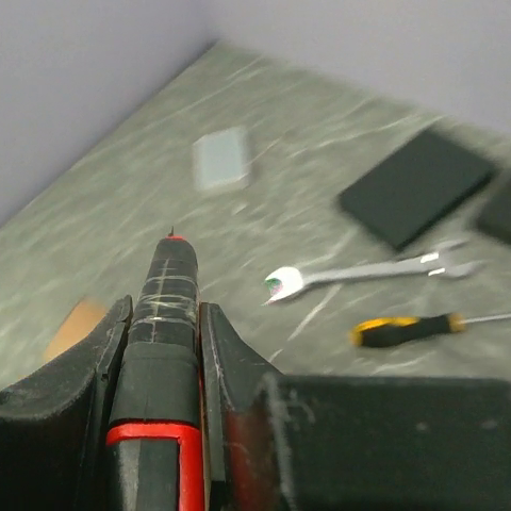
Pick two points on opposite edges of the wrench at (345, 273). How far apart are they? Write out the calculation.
Real span ≈ 20.2 cm
Opposite edges: (266, 284), (451, 259)
Span in pixels = √((451 − 266)² + (284 − 259)²) = 187 px
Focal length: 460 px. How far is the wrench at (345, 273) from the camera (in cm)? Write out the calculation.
Depth = focal length × real span ÷ span in pixels = 460 × 20.2 ÷ 187 = 49.7 cm
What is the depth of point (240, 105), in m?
0.759
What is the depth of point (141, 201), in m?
0.710
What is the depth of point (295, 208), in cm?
60.9
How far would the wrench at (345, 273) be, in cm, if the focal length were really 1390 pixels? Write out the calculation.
Depth = focal length × real span ÷ span in pixels = 1390 × 20.2 ÷ 187 = 150.1 cm
